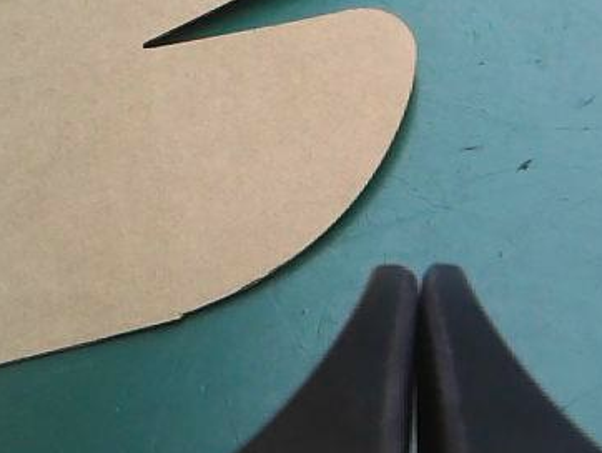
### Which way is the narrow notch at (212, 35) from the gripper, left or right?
For the narrow notch at (212, 35), it's left.

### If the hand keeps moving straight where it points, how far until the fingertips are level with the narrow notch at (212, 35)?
18.5 cm from the fingertips.

